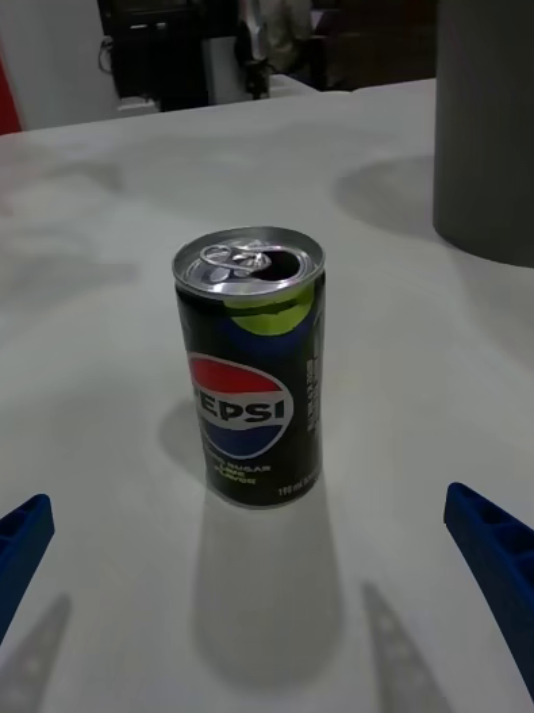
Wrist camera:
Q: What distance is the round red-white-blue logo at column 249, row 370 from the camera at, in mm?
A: 175 mm
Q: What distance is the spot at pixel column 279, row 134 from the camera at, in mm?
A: 701 mm
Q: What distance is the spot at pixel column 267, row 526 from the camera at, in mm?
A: 211 mm
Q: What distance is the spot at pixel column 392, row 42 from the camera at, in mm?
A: 4176 mm
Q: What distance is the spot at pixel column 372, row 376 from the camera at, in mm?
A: 288 mm
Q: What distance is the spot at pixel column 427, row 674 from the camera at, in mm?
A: 166 mm
